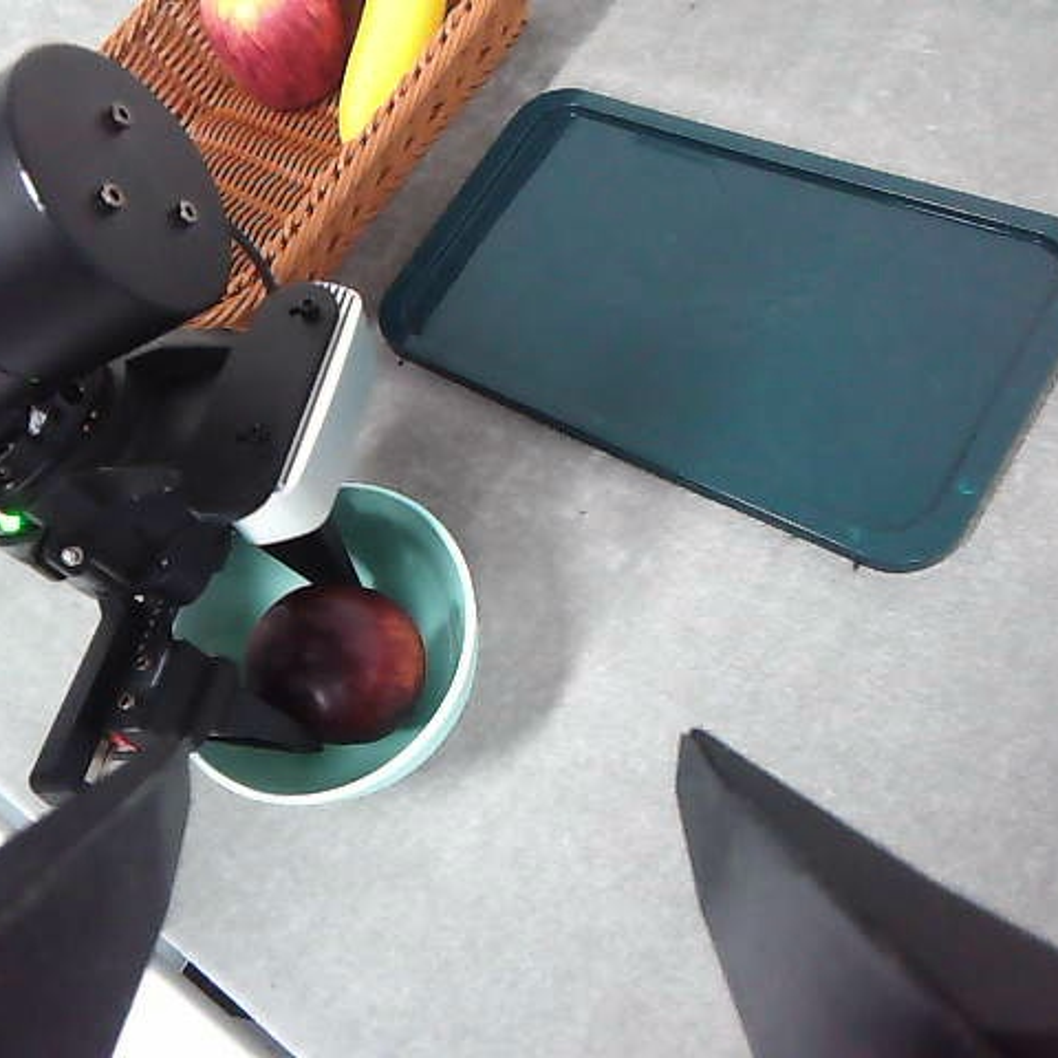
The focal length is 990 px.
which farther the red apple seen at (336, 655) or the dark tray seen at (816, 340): dark tray
